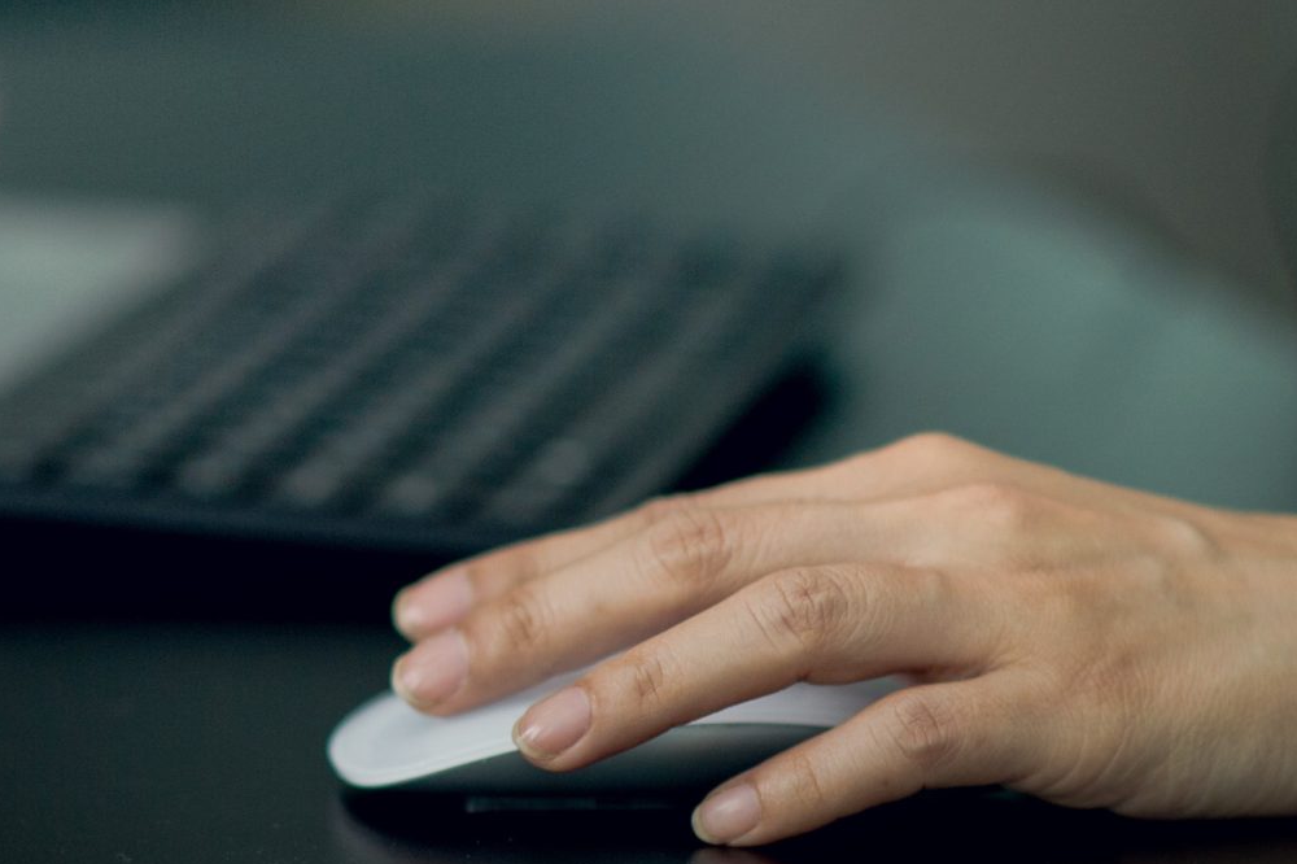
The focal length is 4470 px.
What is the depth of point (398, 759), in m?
0.729
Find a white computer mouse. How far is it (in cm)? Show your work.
Pixel: (637, 771)
Edges: (332, 764), (896, 685)
Span in pixels = √((896 - 332)² + (764 - 685)²) = 570 px
Actual span ≈ 9.3 cm
Distance from the camera = focal length · actual span / span in pixels = 4470 · 9.3 / 570 = 72.9 cm
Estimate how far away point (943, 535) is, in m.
0.744
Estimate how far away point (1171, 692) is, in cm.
72.6
